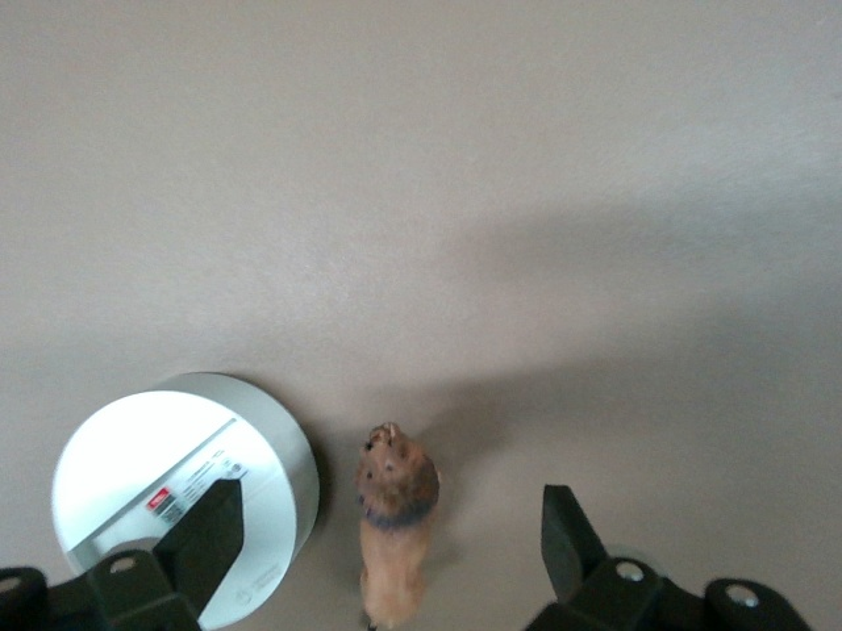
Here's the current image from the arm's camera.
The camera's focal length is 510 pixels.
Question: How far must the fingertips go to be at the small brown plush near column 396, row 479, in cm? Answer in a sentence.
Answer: It measures 2.4 cm.

